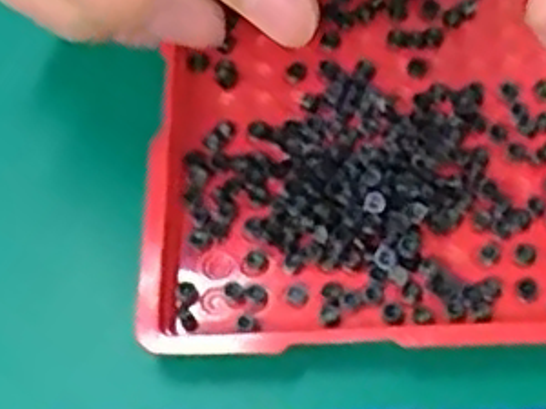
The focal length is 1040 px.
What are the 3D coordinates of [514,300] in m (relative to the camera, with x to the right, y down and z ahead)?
(0.049, 0.020, 0.210)

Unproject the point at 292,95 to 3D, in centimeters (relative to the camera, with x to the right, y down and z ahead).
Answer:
(0.4, -2.5, 23.8)

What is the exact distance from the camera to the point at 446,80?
23.7 centimetres

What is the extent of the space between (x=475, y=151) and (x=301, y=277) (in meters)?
0.048

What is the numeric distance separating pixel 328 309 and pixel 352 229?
18 mm

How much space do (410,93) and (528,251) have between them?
4.6 cm

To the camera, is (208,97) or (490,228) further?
(208,97)

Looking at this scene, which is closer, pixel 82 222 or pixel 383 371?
pixel 383 371

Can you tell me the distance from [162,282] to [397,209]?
50mm

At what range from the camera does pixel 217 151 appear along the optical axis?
232 mm

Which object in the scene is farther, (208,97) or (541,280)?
(208,97)

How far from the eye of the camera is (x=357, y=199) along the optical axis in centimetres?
22.0

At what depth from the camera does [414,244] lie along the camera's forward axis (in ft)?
0.705

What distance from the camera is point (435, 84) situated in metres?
0.236

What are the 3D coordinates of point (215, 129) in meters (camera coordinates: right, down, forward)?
(-0.012, -0.016, 0.234)

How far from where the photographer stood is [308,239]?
219mm

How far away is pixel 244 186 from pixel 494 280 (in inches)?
2.25

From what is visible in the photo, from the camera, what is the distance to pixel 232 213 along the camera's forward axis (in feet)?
0.736

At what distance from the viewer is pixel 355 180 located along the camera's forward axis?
22.2 cm

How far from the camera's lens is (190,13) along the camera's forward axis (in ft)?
0.625
